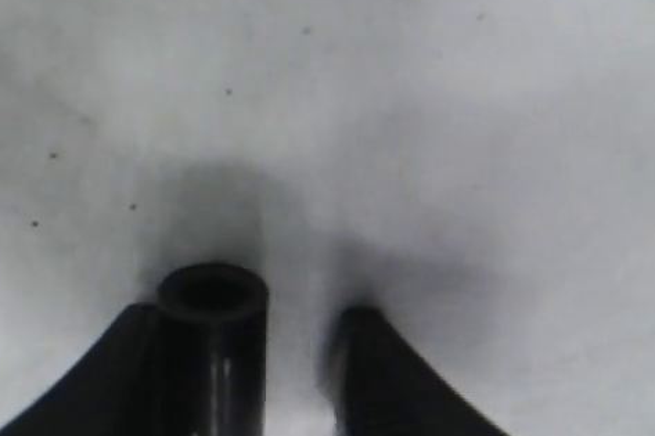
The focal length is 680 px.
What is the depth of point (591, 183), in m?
0.096
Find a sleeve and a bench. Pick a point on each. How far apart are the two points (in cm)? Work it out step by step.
Sleeve: pixel (212, 396), depth ≈ 9.5 cm
Bench: pixel (425, 78), depth ≈ 9.2 cm
Gap across the image ≈ 5.2 cm
Depth gap = 9.5 − 9.2 = 0.3 cm
Straight-line distance = √(gap across the image² + depth gap²) = √(5.2² + 0.3²) = 5.2 cm
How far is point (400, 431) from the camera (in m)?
0.087
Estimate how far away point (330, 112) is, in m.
0.094
